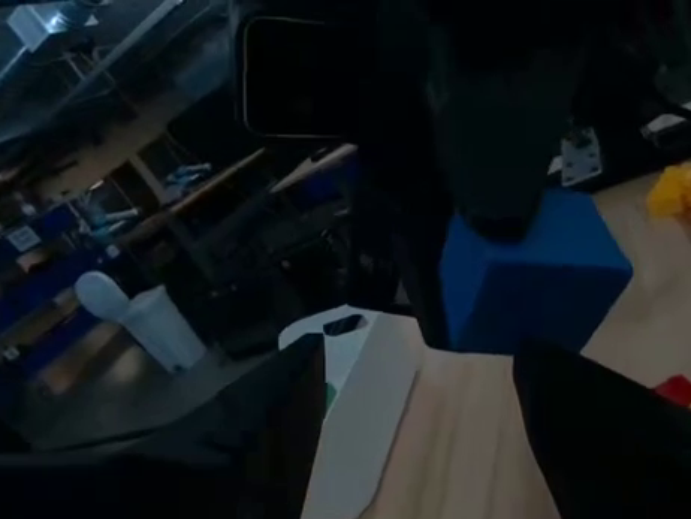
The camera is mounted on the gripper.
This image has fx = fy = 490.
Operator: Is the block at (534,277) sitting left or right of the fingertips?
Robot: The block at (534,277) is positioned to the gripper's right.
